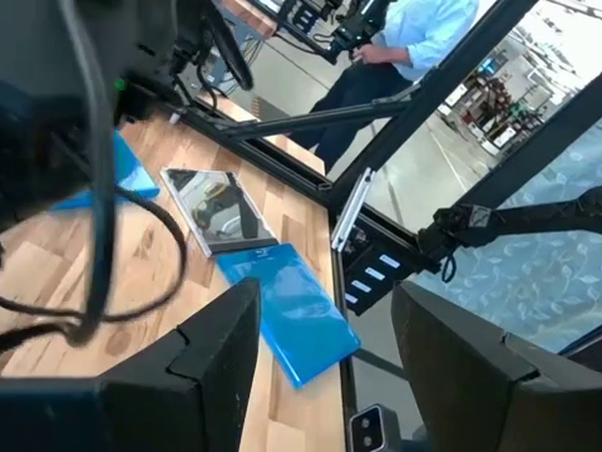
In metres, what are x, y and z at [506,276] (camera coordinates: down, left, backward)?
(0.289, -1.164, -2.303)

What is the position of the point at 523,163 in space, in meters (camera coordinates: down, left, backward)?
(-0.333, -1.195, -2.180)

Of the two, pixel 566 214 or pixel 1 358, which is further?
pixel 566 214

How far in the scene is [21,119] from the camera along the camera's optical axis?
5.50 inches

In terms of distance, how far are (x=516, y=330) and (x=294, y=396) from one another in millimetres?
2138

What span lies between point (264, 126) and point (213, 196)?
18.3 cm

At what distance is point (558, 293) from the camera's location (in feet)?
6.738

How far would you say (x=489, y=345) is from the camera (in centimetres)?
6.9

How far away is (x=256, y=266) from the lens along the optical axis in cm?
53.7

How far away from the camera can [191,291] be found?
1.473ft

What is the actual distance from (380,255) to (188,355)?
0.833 meters

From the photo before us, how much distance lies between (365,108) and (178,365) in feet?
2.168

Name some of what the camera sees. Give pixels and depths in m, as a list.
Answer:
- dark shiny case (217, 212): 0.575 m
- blue case (297, 301): 0.537 m

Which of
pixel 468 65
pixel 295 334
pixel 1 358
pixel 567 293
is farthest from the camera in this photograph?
pixel 567 293

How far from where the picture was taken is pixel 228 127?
718 millimetres

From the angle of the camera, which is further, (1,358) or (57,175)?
(1,358)

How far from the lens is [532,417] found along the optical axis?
0.055 meters

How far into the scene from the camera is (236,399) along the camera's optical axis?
0.256 ft
